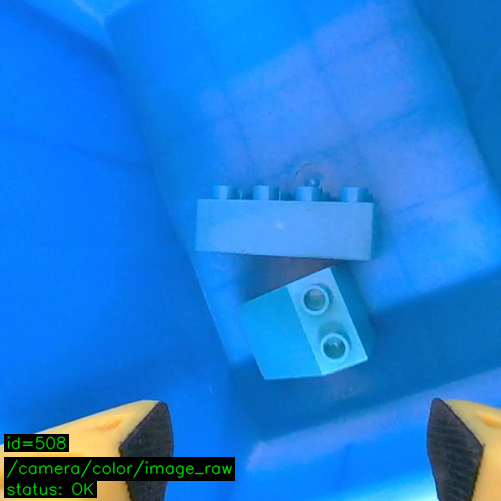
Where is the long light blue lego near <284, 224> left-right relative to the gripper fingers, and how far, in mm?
Something like 4 mm left.
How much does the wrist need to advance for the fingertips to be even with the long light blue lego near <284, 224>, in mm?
72 mm more.
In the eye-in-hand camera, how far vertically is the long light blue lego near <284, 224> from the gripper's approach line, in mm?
Roughly 15 mm up.
